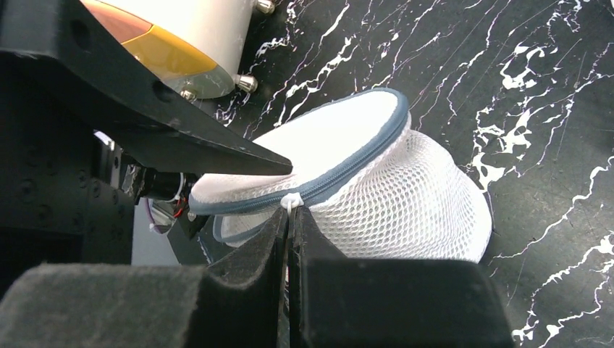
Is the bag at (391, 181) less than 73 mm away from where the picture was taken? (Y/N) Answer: N
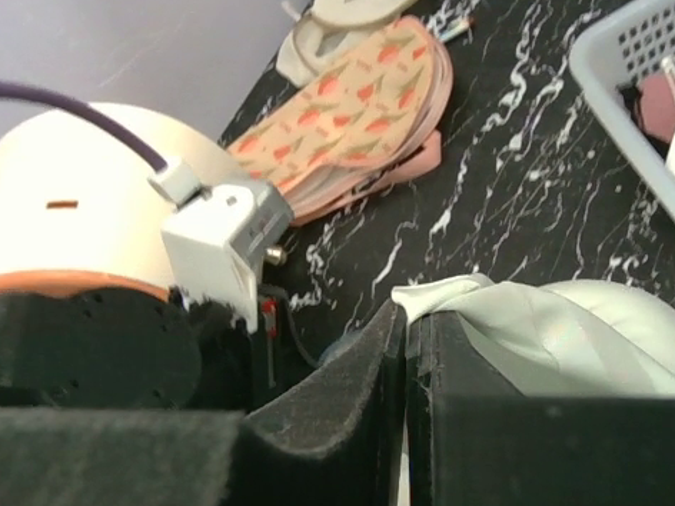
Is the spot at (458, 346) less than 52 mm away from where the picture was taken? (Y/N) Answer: N
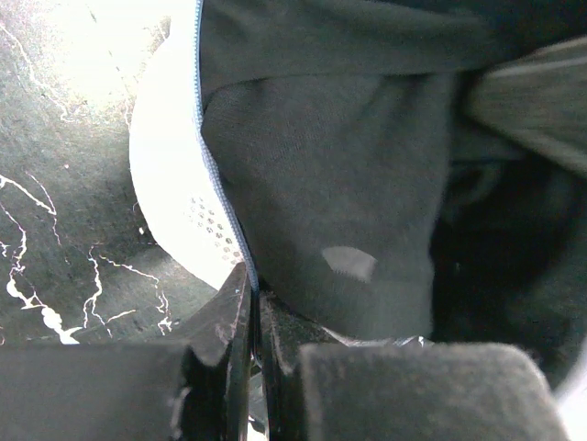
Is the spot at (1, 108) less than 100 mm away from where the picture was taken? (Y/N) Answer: N
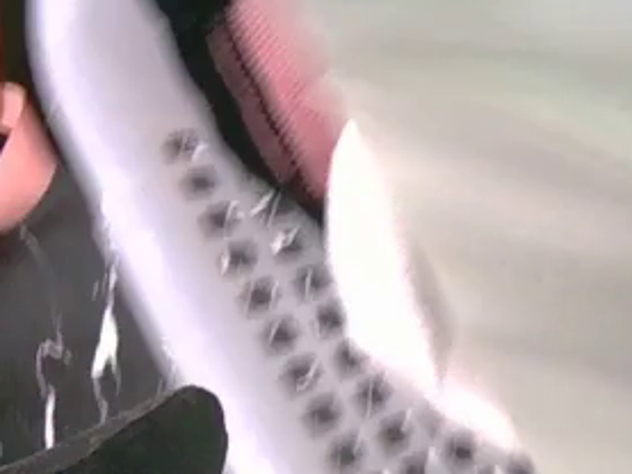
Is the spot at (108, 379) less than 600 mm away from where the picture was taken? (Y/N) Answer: Y
